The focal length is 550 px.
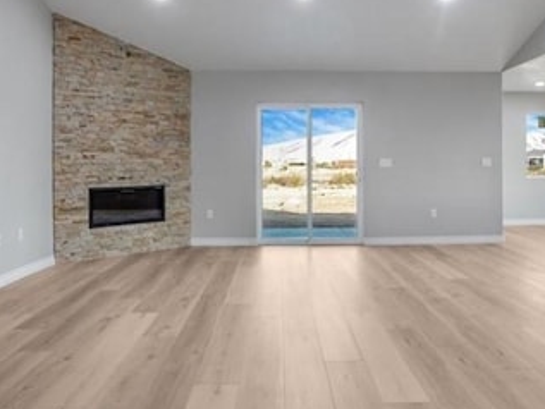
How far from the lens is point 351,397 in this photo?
2760 mm

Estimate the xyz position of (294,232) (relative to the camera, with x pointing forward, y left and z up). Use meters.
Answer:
(7.86, -0.33, -0.38)

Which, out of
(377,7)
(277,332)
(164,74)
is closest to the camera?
(277,332)

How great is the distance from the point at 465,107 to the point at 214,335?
5504 mm

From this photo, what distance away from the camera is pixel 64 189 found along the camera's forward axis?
6.27 meters

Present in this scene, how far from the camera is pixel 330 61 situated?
23.8ft

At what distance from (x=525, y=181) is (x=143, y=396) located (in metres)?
8.71

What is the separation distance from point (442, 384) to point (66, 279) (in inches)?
154

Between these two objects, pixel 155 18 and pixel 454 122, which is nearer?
pixel 155 18

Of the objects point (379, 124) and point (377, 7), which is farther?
point (379, 124)

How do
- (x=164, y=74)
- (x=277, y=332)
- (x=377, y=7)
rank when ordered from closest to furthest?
(x=277, y=332)
(x=377, y=7)
(x=164, y=74)

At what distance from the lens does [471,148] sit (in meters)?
7.75

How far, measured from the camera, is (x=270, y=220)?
25.8 feet

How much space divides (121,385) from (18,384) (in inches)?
21.4

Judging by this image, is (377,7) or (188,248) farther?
(188,248)

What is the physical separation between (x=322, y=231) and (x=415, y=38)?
2.96 meters

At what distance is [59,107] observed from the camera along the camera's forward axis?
6167mm

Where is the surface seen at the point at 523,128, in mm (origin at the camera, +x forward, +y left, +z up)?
(9715, -4503, 1382)

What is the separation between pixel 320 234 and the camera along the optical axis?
798 cm

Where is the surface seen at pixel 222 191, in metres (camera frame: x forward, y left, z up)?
(7.68, 0.68, 0.19)

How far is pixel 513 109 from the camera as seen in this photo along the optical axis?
9694 millimetres

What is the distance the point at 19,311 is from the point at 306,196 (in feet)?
14.2

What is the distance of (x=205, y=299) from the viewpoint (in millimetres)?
4736
